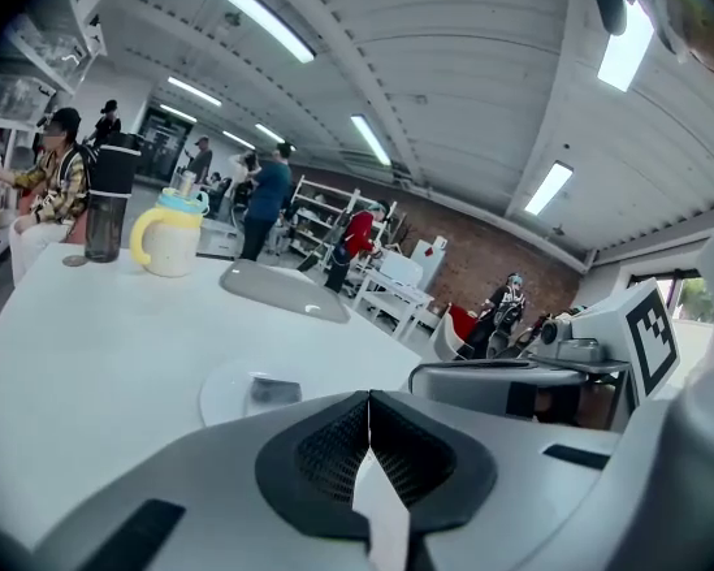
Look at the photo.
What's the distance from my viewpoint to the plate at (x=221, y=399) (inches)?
About 7 in

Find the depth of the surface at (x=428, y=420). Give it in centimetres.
About 7 cm

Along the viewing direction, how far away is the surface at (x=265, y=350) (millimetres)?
About 304 mm

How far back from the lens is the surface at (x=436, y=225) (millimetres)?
About 3775 mm

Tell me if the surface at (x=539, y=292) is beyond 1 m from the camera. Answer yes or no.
Yes

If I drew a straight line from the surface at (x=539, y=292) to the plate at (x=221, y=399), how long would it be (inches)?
About 173 in

